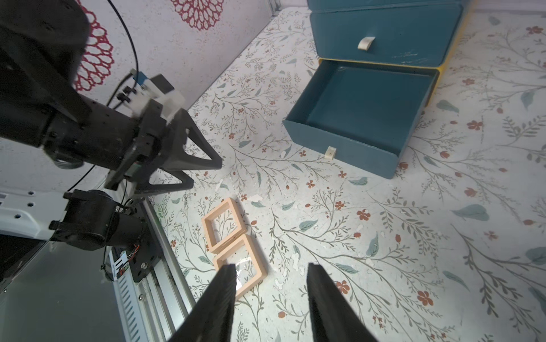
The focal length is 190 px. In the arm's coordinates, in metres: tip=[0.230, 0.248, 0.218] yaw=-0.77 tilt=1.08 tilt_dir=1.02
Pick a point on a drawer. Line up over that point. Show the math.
Drawer: at (414, 31)
Going straight down, the gripper lands at: (329, 291)
Gap right in the picture ~ 0.160 m
Gap up in the picture ~ 0.253 m
Picture right, in the arm's axes = (cos(yaw), sin(yaw)) = (cos(-0.77), sin(-0.77)) = (0.718, -0.696)
Picture up, in the arm's axes = (-sin(yaw), cos(yaw)) = (0.696, 0.718)
Move = gap right * picture right + gap up * picture up = 0.160 * (0.718, -0.696) + 0.253 * (0.696, 0.718) = (0.291, 0.070) m
Target = tip + move = (0.230, 0.248) + (0.291, 0.070) = (0.521, 0.318) m
Distance to move = sqrt(0.291**2 + 0.070**2) = 0.299 m
Lined up already (within 0.02 m)? 0.299 >= 0.02, so no
